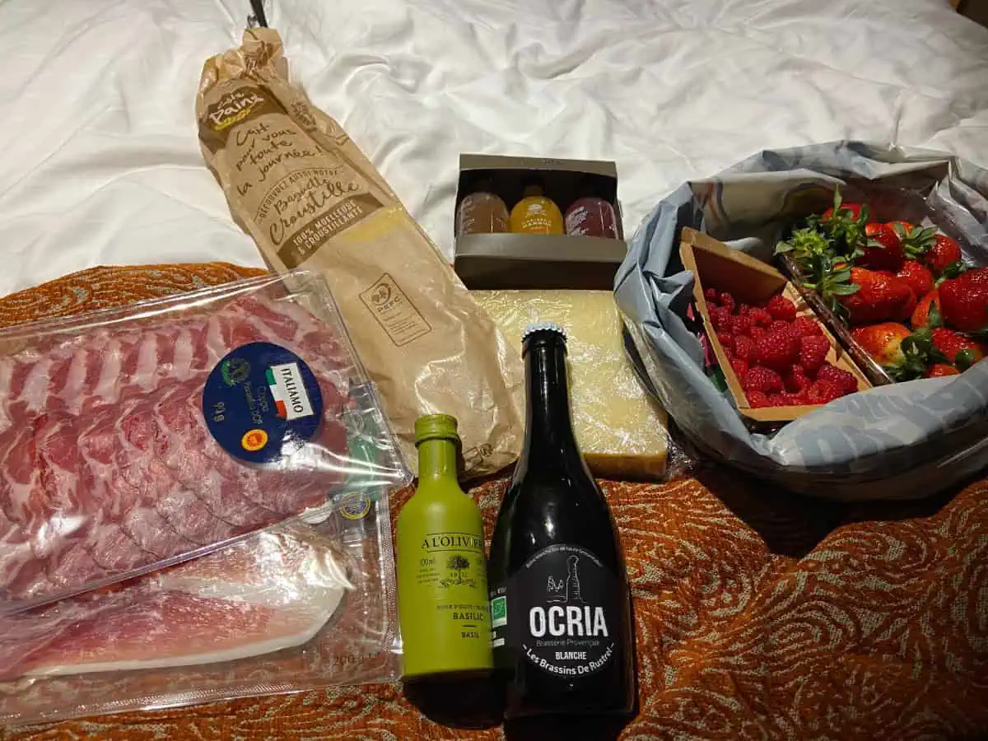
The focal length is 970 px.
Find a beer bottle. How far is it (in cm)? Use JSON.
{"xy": [556, 565], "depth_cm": 54.7}
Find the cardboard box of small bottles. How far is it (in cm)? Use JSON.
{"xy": [537, 223], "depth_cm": 71.4}
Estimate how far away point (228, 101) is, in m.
0.747
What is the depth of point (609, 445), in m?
0.643
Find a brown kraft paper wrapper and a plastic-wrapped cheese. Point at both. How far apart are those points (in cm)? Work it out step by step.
Brown kraft paper wrapper: pixel (357, 253), depth: about 69.1 cm
Plastic-wrapped cheese: pixel (593, 377), depth: about 67.4 cm
Gap in the image plane: about 18.8 cm
Depth gap = 69.1 - 67.4 = 1.7 cm
Total distance = sqrt(gap in the image plane^2 + depth gap^2) = sqrt(18.8^2 + 1.7^2) = 18.9 cm
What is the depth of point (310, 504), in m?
0.602
